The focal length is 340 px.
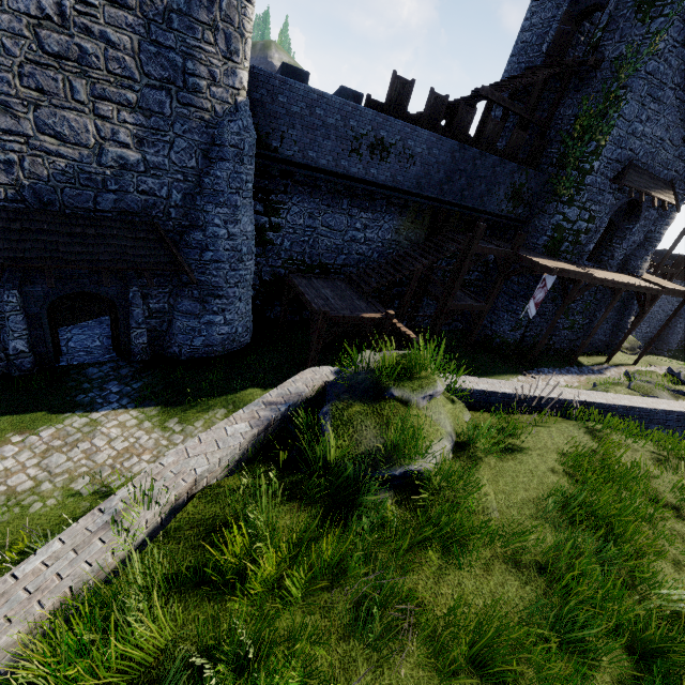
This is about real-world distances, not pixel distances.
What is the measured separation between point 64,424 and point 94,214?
6.25 metres

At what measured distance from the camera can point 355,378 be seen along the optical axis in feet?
18.9

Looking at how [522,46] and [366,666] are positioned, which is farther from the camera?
[522,46]

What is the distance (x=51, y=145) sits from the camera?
9000mm

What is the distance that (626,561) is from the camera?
4645 mm

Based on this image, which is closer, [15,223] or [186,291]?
[15,223]

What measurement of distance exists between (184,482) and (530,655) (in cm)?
390

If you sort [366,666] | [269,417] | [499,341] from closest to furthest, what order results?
[366,666] → [269,417] → [499,341]

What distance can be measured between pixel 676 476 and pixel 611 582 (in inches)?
174

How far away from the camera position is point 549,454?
639cm

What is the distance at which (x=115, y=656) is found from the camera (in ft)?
8.84

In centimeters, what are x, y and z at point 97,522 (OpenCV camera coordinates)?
(-250, 184, 350)

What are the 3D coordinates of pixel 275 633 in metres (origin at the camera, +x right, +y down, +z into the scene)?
(-0.59, 2.58, 3.04)

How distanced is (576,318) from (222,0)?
81.9ft

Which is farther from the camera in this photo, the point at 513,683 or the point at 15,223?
the point at 15,223

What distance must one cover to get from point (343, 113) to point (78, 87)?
28.8 ft

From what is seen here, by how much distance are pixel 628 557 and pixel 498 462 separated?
1869 millimetres

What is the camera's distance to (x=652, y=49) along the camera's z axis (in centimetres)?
1573

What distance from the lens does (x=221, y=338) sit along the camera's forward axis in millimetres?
13656

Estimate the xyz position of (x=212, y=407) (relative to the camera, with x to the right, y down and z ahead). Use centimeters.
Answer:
(-446, 222, 1173)

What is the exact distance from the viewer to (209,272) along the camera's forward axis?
1253 centimetres

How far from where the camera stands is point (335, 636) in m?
3.12

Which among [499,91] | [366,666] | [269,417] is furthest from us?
[499,91]
